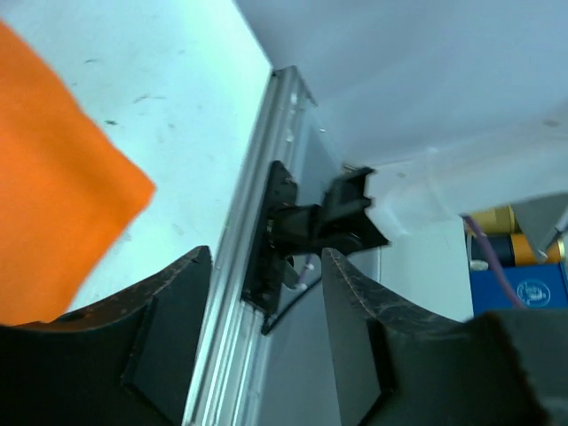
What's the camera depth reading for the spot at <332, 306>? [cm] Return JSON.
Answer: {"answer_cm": 11.1}
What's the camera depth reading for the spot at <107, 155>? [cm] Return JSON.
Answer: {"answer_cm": 20.6}
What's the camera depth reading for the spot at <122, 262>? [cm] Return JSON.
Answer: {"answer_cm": 26.0}
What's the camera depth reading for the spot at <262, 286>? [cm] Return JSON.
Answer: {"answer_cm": 41.5}
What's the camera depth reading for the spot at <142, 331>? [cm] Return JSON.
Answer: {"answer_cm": 7.6}
